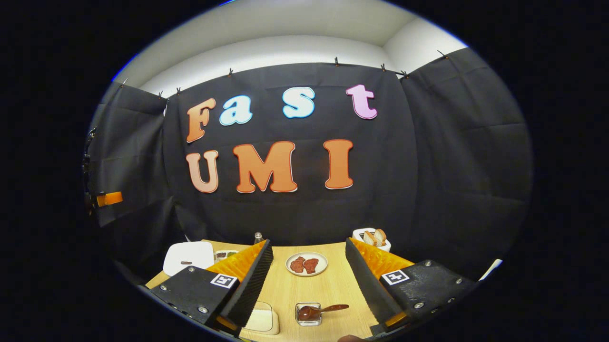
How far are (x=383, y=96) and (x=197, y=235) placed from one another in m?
1.678

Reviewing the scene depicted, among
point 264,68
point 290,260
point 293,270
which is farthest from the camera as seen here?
point 264,68

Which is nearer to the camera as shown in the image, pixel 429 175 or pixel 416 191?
pixel 429 175

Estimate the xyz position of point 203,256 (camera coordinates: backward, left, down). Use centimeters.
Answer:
(-41.2, 40.0, 36.6)

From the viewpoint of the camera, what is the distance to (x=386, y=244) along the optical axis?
0.481m

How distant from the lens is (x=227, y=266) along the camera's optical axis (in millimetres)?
83

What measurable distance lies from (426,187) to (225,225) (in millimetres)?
1308

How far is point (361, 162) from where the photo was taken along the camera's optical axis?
0.823m

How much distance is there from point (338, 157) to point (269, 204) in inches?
19.52

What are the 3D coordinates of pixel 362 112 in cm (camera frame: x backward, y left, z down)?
(-80.1, -34.1, -42.0)

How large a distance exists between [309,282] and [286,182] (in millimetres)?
590

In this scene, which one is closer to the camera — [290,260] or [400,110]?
[290,260]

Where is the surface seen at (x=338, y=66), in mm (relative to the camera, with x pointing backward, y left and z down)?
(-774, -226, -837)

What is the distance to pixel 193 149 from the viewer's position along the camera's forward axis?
30.94 inches

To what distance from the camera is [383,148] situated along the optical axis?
81.8 cm

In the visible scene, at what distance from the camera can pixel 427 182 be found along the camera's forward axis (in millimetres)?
719

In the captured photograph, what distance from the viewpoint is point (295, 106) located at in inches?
31.41

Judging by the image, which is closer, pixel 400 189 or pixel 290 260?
pixel 290 260

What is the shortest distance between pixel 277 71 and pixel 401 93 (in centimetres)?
88.3

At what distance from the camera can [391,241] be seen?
856 millimetres

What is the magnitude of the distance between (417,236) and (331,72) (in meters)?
1.362

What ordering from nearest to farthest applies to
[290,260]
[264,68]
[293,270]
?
1. [293,270]
2. [290,260]
3. [264,68]

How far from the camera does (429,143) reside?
68.7cm
